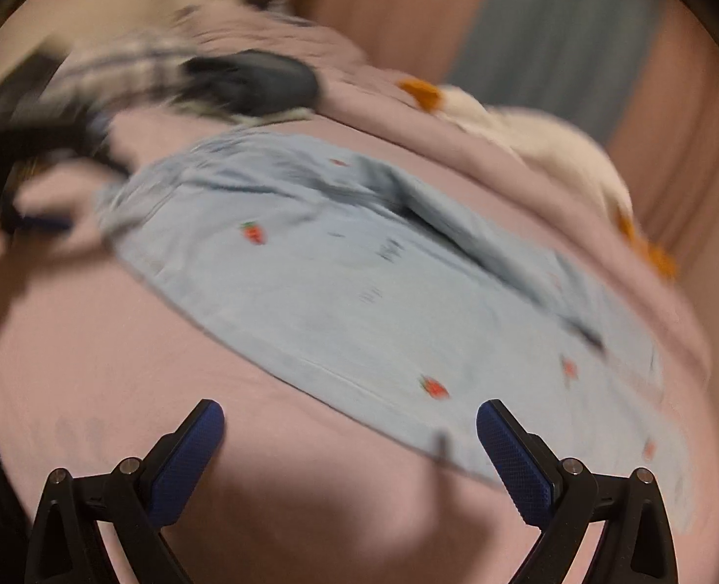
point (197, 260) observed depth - 176 mm
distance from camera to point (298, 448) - 116 mm
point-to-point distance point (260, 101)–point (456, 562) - 546 mm
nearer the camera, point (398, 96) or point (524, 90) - point (398, 96)
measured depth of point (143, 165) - 251 mm
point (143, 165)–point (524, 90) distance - 1322 mm
